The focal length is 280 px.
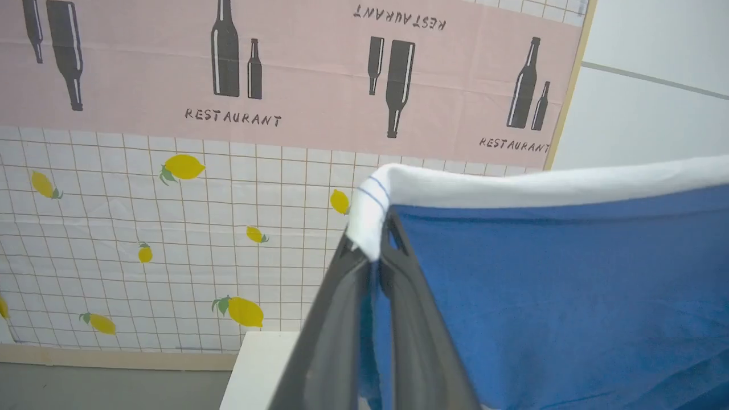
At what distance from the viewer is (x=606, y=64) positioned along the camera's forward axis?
2.538 ft

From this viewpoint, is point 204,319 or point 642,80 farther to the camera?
point 642,80

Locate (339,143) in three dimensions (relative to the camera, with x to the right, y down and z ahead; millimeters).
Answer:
(-46, -101, 559)

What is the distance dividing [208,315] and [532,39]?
931 mm

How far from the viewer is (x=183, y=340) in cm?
66.9

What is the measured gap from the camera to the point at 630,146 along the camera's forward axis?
2.848 feet

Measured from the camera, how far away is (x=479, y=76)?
55.6 centimetres

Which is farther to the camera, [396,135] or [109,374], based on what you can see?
[109,374]

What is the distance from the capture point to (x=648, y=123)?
851mm

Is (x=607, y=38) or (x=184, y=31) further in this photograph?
(x=607, y=38)

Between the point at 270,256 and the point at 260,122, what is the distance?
290mm

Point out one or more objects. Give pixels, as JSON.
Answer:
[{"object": "bright blue fabric shorts", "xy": [541, 285]}]

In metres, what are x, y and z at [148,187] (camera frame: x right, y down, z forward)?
(-0.416, -0.012, 0.536)

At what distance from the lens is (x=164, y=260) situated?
0.592 m

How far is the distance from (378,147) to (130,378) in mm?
840

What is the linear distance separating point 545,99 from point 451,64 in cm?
23.0

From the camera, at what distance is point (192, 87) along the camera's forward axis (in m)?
0.489

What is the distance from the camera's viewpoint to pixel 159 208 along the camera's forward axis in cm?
55.3
